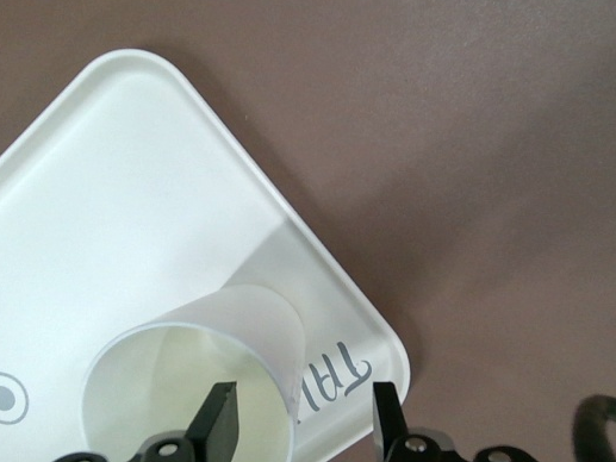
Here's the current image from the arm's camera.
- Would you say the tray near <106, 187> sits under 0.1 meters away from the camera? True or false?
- False.
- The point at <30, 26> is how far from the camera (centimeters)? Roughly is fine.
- Approx. 24 centimeters.
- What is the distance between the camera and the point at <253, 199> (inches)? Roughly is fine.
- Approx. 9 inches.
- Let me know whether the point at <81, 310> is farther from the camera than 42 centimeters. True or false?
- False.
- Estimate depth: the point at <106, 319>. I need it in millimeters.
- Approx. 251 millimeters.
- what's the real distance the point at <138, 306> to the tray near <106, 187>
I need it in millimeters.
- Approx. 63 millimeters.
